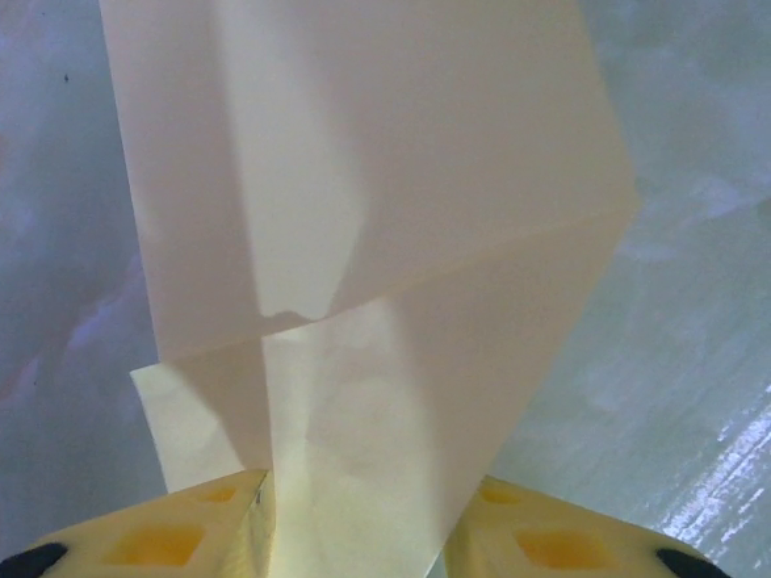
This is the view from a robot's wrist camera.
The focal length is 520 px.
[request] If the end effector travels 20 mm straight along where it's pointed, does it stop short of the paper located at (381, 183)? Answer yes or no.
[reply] Yes.
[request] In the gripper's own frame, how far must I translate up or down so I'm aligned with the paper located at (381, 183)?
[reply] Up 41 mm.
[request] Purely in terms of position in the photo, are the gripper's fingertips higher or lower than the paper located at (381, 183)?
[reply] Lower.
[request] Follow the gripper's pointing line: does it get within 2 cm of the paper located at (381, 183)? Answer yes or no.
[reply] No.
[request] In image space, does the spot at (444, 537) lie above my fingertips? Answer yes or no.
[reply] No.
